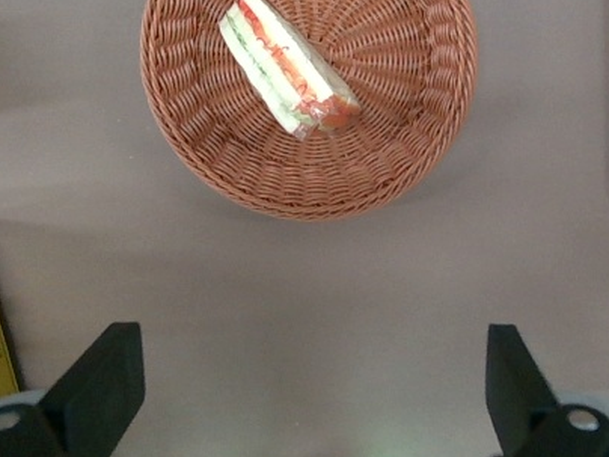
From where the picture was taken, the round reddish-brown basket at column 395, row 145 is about five hundred sixty millimetres away.
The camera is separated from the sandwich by four hundred sixty-three millimetres.
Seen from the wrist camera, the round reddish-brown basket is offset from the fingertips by forty-six millimetres right.
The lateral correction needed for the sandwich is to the left.
